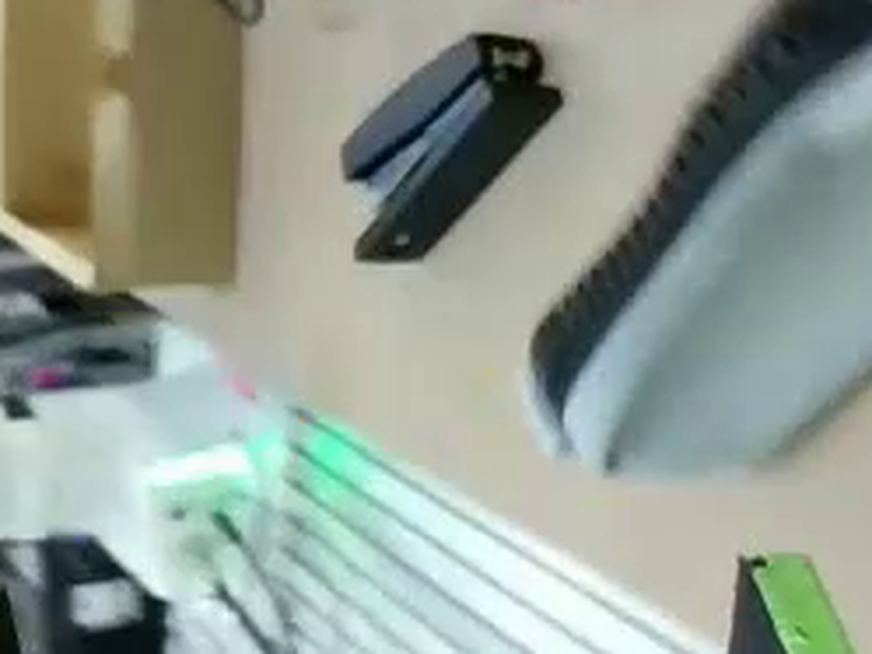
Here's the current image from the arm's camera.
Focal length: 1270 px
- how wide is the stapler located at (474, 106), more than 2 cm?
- yep
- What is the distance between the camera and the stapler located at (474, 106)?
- roughly 46 cm
